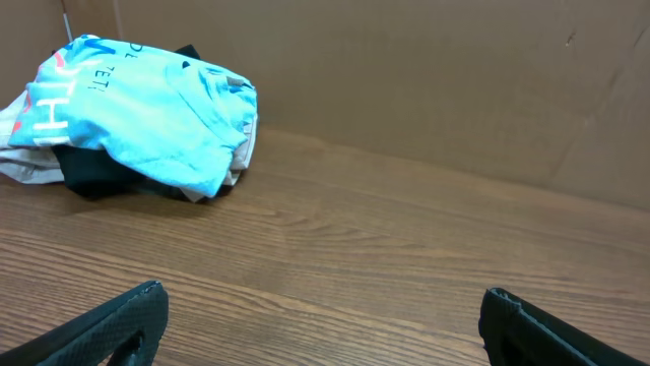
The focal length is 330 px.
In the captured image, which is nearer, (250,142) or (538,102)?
(250,142)

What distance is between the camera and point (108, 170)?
324mm

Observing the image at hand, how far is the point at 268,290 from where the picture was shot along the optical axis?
30.0 centimetres

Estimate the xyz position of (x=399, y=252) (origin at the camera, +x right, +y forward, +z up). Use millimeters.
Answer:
(84, 381, -79)

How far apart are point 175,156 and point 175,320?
0.16m

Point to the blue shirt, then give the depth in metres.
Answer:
(142, 112), 0.336 metres

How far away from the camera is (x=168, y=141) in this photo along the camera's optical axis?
33.2 centimetres

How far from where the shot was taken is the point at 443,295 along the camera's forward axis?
1.105 feet

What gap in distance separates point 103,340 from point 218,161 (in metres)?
0.30

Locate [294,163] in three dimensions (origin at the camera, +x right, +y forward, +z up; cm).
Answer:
(-5.1, 51.7, 3.3)

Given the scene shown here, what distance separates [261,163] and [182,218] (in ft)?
0.54

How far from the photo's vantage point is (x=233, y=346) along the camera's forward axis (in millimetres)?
249

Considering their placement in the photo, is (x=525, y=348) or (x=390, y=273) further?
(x=390, y=273)

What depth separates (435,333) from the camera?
295mm

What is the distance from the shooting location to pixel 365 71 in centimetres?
54.6

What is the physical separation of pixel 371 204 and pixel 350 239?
8.7cm

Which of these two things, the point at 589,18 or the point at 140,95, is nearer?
the point at 140,95

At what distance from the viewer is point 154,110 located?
0.34 m
